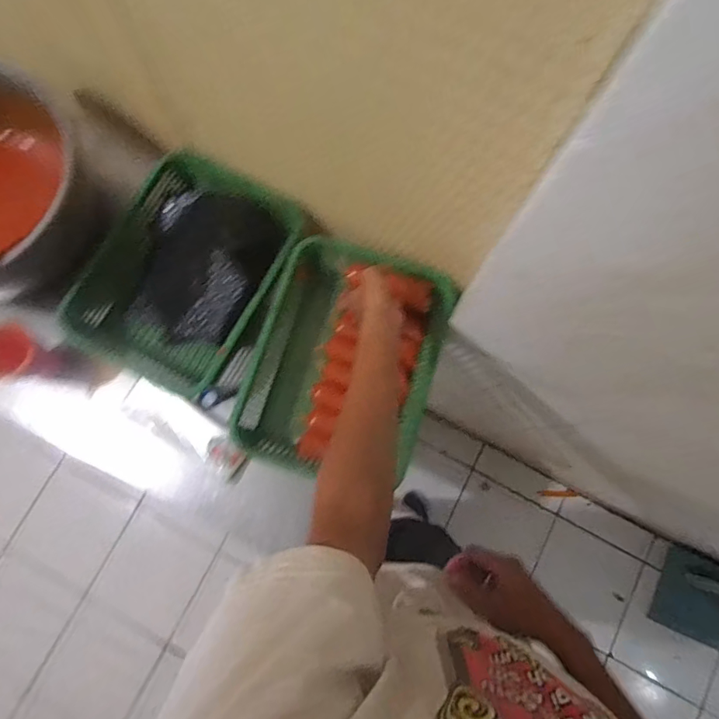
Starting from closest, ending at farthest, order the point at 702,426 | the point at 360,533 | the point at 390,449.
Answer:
the point at 360,533, the point at 390,449, the point at 702,426

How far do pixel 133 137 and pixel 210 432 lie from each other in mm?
559

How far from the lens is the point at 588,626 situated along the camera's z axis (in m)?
1.501

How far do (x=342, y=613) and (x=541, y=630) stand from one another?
37.5 cm

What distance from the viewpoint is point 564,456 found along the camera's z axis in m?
1.186

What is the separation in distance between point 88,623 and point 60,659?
0.113 m

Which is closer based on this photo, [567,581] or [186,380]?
[186,380]

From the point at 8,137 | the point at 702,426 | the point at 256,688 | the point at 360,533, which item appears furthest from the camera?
the point at 8,137

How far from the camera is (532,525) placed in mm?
1536

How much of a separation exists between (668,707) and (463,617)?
1.472 metres

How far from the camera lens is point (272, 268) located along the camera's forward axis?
2.354 feet

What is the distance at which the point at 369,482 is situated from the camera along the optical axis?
42.4 centimetres

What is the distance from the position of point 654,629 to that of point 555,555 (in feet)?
1.212

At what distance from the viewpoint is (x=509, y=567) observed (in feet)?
1.859

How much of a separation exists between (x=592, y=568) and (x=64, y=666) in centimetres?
169.2

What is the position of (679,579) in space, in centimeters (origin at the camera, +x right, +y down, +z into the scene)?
(101.1, 69.6, 146.4)

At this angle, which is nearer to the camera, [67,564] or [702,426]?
[702,426]

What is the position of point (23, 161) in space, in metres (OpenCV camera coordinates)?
(-0.596, -0.351, 0.822)

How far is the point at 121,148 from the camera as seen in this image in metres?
0.846

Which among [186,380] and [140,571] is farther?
[140,571]

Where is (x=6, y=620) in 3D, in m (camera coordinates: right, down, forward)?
(-1.182, 0.875, 1.550)

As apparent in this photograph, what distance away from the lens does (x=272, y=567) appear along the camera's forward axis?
1.061 feet

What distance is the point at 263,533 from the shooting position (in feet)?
2.350
